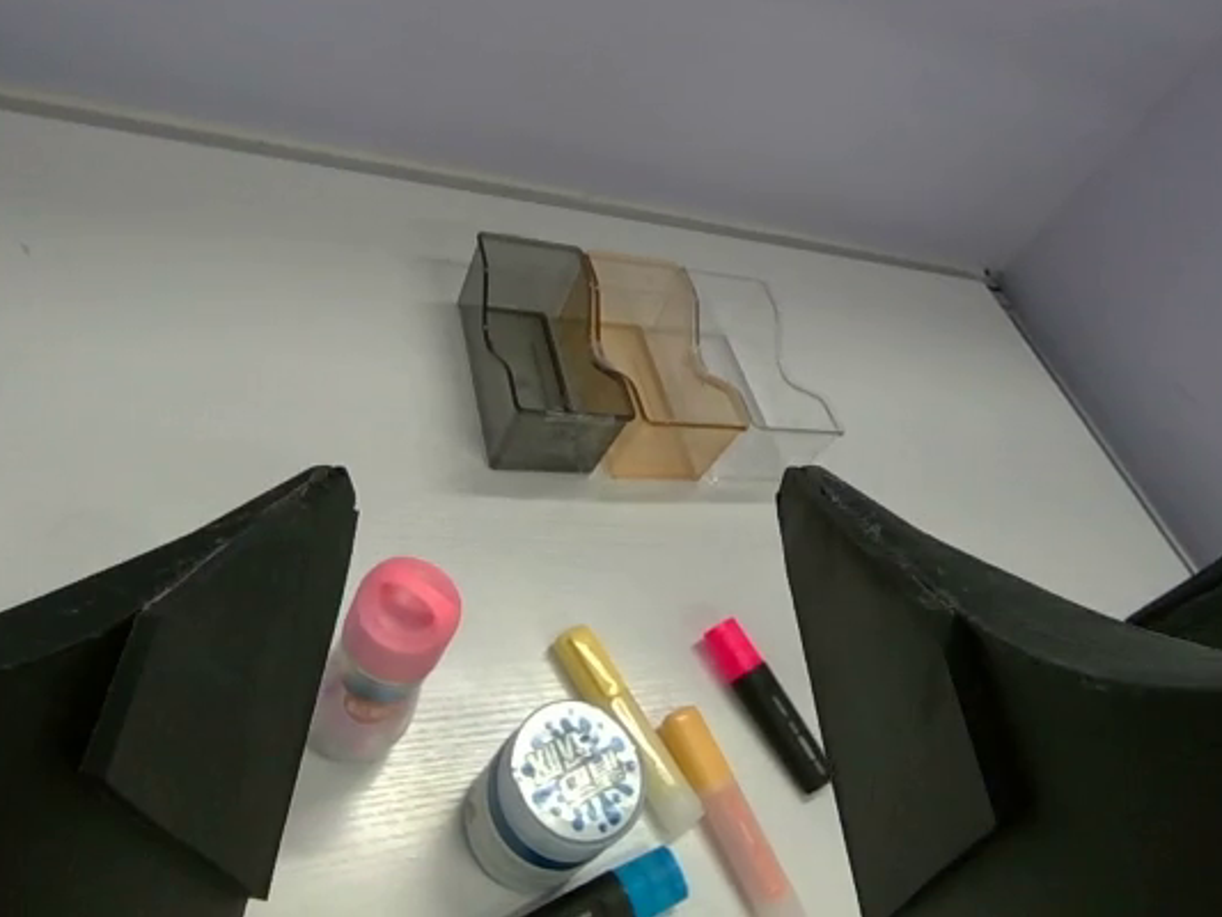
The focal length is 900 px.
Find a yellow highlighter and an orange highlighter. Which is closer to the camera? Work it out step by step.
Yellow highlighter: at (578, 647), depth: about 48.6 cm
Orange highlighter: at (766, 888), depth: about 44.0 cm
Comparison: 44.0 < 48.6
Answer: orange highlighter
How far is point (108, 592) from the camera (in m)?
0.091
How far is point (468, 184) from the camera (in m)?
0.766
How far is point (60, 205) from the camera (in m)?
0.570
